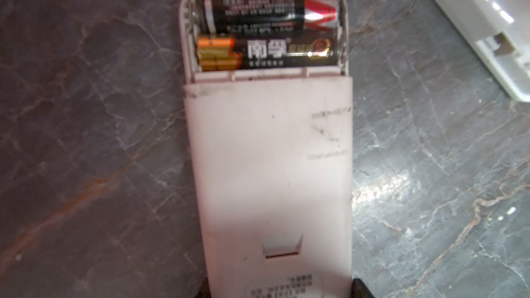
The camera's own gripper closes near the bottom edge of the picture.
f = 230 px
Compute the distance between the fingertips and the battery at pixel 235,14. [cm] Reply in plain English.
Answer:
Around 9.6 centimeters to the battery at pixel 235,14.
